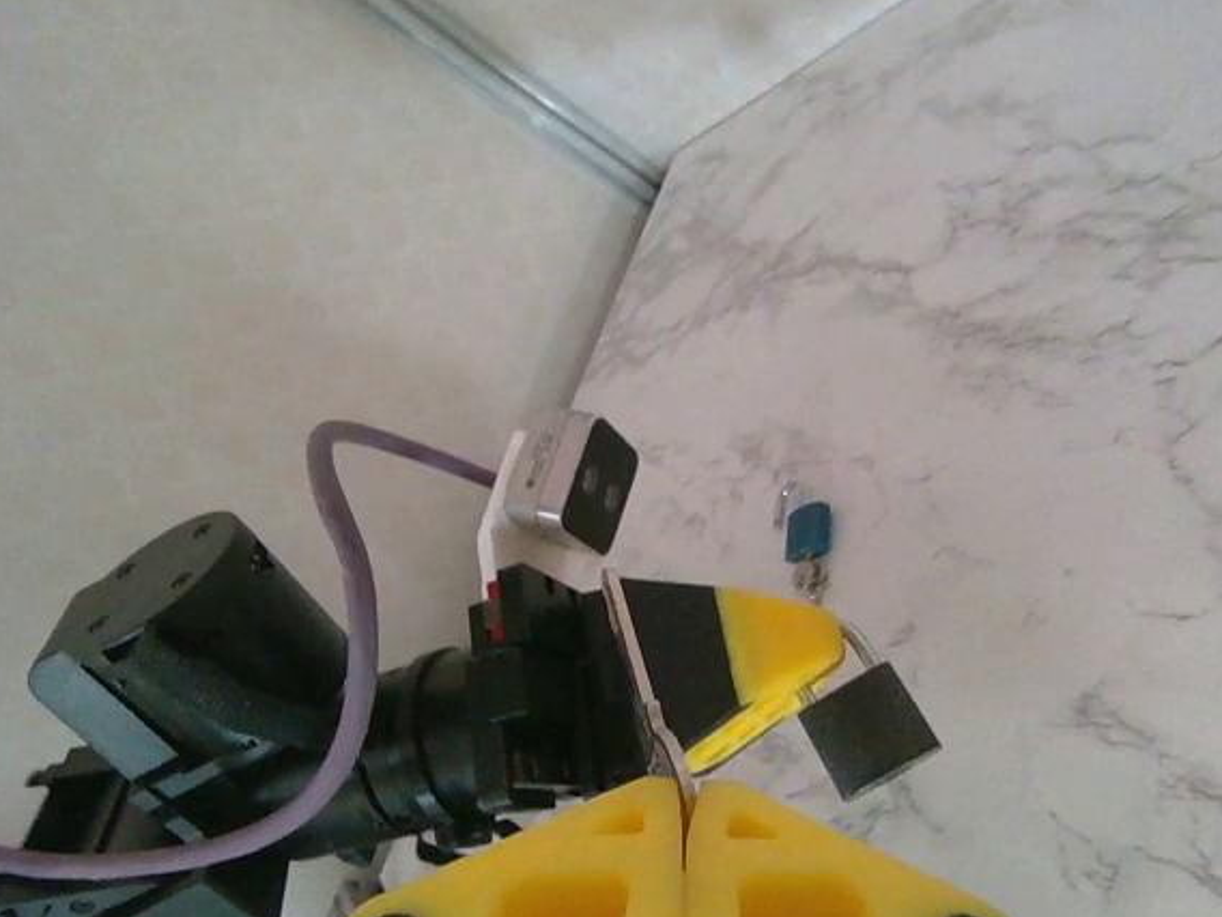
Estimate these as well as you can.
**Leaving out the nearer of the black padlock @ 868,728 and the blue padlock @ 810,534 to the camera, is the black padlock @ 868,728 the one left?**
No.

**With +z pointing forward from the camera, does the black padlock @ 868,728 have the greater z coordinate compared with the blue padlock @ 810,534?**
No.

